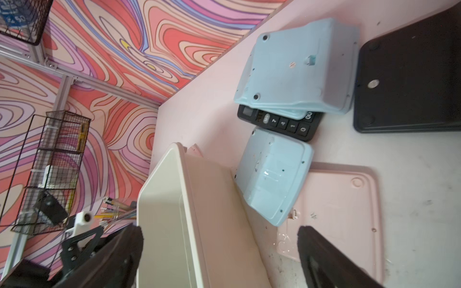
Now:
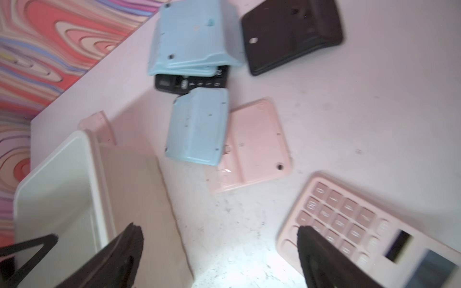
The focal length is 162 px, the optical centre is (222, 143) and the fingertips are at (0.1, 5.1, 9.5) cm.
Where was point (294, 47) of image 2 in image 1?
[450, 117]
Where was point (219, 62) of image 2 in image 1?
[311, 109]
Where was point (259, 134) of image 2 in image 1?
[342, 215]
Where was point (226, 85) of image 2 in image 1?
[314, 133]
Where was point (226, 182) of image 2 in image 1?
[282, 248]
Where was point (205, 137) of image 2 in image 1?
[272, 193]
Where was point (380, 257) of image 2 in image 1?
out of view
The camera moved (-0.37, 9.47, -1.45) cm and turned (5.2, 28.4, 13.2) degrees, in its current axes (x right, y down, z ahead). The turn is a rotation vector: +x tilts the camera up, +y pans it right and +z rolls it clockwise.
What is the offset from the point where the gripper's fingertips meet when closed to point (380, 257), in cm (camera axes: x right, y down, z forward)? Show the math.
Same point in image 1: out of view, so can't triangulate
Depth by eye ~ 18.8 cm
Right of the camera ~ 18.5 cm
Down from the camera ~ 12.4 cm
From the fingertips = (right, down, depth) - fingertips = (18.5, 12.4, 18.8) - (0.1, 5.1, 9.5) = (18.4, 7.3, 9.3) cm
If I closed now, would that point be between the fingertips? no
